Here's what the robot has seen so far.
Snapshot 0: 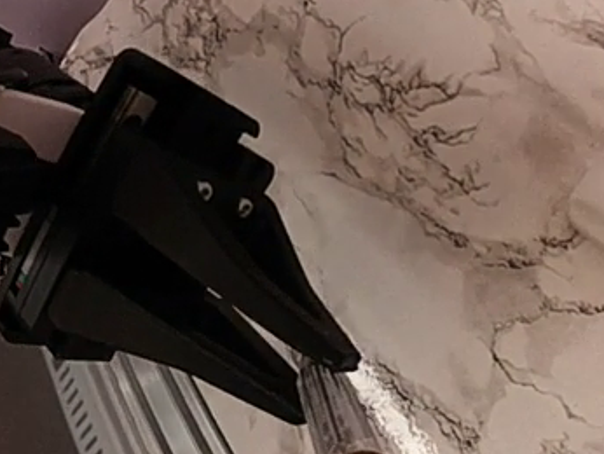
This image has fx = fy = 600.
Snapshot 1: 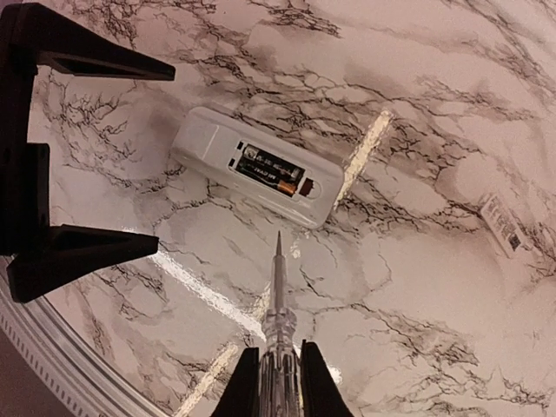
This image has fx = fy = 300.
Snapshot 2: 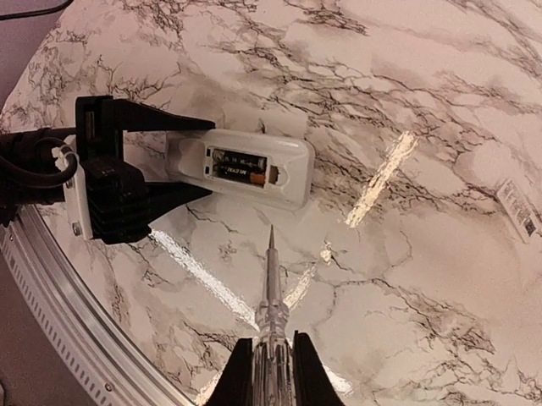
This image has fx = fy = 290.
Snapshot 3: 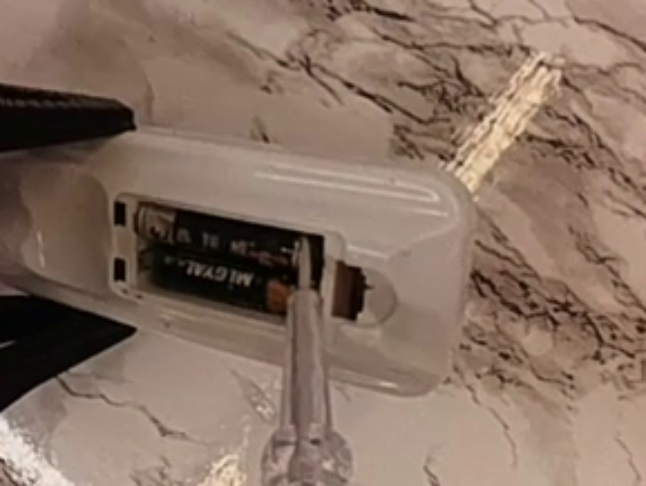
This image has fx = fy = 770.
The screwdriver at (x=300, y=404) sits 11.1 cm from the camera.
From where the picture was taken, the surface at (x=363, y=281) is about 15.4 cm away.
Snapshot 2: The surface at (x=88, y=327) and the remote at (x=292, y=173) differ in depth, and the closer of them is the remote at (x=292, y=173).
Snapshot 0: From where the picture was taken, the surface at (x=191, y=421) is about 35.5 cm away.
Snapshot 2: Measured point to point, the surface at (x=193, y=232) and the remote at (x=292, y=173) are 11.3 cm apart.
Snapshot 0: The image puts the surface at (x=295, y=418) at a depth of 14.8 cm.
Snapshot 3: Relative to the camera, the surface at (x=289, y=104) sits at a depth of 23.5 cm.
